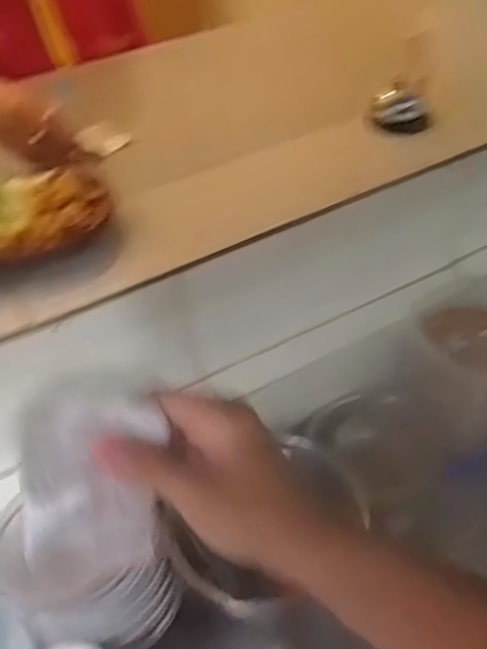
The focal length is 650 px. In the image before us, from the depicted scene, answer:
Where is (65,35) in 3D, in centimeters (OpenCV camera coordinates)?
(-27.8, -45.5, 113.4)

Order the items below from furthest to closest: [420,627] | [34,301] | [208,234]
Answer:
[208,234], [34,301], [420,627]

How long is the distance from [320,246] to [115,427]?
65.9 cm

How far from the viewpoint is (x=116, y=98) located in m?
1.038

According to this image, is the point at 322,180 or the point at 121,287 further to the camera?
the point at 322,180

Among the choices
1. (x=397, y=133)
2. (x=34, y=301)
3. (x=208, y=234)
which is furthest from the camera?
(x=208, y=234)

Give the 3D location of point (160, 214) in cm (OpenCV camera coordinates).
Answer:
(-11.7, -15.6, 99.7)

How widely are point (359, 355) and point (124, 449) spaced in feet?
1.733

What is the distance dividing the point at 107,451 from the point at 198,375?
408 millimetres

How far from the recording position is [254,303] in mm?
1006

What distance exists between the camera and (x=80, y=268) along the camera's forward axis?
708mm

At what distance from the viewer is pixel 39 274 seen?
690 mm

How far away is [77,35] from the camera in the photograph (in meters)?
1.205

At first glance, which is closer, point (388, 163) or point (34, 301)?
point (34, 301)

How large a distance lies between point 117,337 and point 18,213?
15.7cm

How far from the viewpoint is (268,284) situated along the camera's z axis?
3.267 feet

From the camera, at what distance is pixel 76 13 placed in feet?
3.889

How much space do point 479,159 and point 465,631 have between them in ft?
2.106

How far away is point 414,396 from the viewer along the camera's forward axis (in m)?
0.802

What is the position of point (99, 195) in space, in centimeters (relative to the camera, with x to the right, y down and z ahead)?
(-14.8, -13.2, 72.6)

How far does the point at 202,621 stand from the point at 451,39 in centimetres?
78.4

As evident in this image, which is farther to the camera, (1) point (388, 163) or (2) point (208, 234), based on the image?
(2) point (208, 234)

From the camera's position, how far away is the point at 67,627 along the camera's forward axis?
2.077 ft
